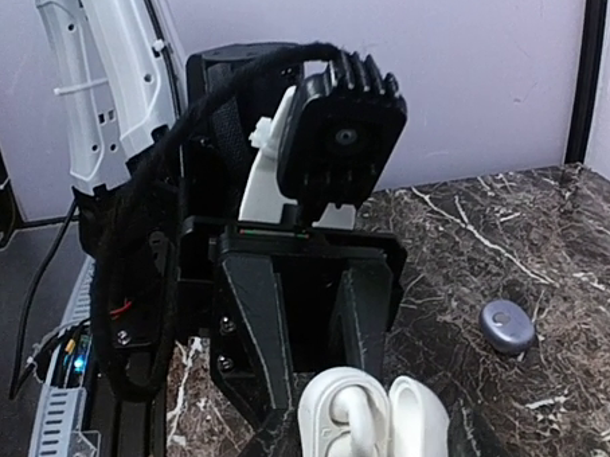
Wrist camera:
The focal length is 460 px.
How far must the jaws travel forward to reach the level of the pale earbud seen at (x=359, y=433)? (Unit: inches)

0.5 inches

